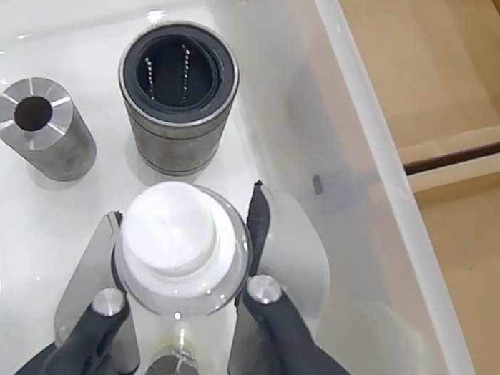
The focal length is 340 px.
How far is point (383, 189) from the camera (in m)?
0.11
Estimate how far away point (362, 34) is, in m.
0.23
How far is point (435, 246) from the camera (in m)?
0.21
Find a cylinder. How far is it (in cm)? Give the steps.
Pixel: (36, 117)
Edges: (5, 91), (93, 163)
Size in pixels = √((93 - 5)² + (163 - 91)²) = 114 px
Actual size ≈ 5.7 cm
Depth = focal length × actual size / size in pixels = 340 × 5.7 / 114 = 17.0 cm
